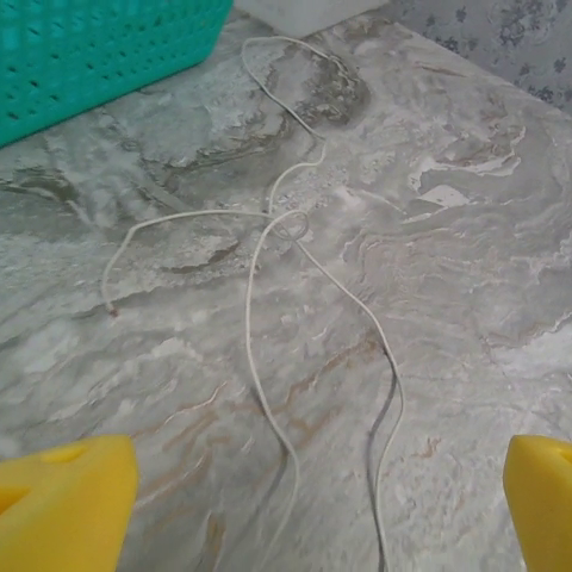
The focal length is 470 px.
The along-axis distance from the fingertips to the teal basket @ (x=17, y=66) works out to 14cm.
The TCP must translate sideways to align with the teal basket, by 12cm left.
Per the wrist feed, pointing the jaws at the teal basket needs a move up.
